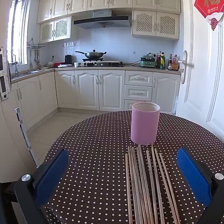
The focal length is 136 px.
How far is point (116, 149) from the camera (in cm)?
35.7
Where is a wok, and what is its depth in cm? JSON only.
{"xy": [92, 54], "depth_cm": 198.0}
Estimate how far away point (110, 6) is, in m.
1.57
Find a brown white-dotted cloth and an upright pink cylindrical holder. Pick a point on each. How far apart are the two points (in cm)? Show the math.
Brown white-dotted cloth: pixel (88, 164), depth ≈ 29.9 cm
Upright pink cylindrical holder: pixel (145, 126), depth ≈ 35.4 cm
Offset across the image ≈ 16.6 cm
Depth offset = 35.4 − 29.9 = 5.5 cm
Distance = √(offset across the image² + depth offset²) = √(16.6² + 5.5²) = 17.5 cm
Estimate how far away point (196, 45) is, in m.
0.67
